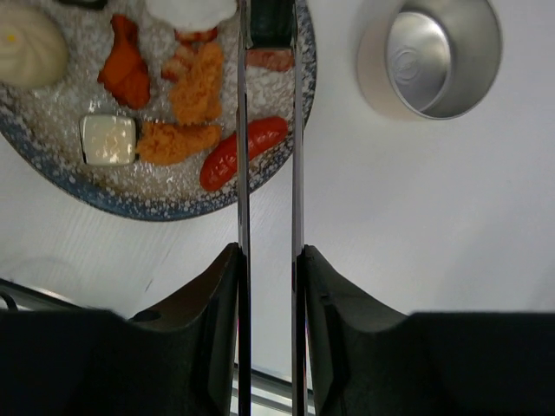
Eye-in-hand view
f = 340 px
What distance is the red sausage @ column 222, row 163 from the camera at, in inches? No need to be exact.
12

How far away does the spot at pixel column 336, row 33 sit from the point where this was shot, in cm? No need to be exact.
33

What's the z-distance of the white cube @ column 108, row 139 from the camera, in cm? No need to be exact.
27

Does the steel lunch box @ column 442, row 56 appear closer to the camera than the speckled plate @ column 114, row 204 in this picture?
no

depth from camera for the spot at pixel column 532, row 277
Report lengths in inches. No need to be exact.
18

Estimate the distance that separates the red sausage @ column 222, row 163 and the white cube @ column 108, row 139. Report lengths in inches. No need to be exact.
4

